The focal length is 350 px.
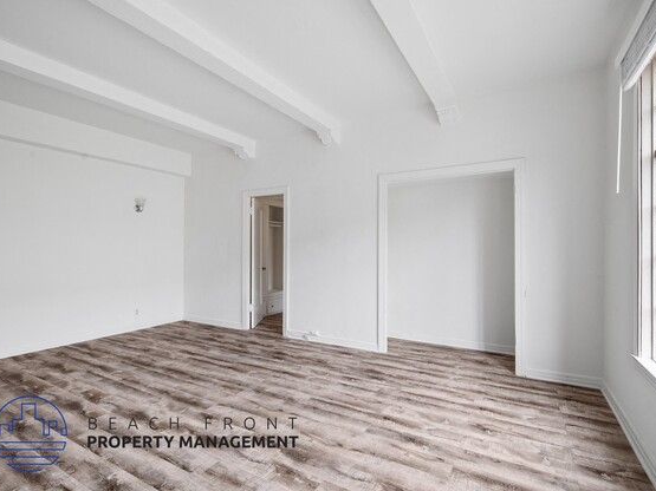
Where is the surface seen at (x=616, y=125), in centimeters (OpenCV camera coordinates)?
(229, -95, 265)

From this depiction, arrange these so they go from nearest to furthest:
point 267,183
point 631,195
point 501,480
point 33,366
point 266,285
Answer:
point 501,480
point 631,195
point 33,366
point 267,183
point 266,285

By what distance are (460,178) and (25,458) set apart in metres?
4.44

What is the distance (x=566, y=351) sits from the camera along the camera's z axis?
320 centimetres

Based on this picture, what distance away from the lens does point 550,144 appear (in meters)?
3.26

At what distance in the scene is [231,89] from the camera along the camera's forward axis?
12.1 feet

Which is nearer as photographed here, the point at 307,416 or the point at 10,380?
the point at 307,416

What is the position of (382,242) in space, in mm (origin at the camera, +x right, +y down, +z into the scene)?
(672, -37, 4240)

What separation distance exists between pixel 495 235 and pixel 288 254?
2741mm

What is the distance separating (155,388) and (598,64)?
493 cm

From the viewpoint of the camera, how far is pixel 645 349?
6.96 ft

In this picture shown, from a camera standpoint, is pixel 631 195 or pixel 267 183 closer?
pixel 631 195

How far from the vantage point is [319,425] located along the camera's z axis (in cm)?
255

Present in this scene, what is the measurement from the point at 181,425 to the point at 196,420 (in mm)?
107

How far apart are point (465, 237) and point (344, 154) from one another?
1897mm

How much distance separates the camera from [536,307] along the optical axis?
10.9 ft

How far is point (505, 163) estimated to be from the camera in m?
3.45

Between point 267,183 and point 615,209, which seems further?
point 267,183

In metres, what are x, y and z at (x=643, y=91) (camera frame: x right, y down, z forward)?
(2.05, -1.00, 2.16)

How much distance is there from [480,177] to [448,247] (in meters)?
0.97

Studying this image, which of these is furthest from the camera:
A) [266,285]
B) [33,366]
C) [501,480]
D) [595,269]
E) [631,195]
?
[266,285]

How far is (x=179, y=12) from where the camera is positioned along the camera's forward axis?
97.9 inches

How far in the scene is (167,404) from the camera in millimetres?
2949
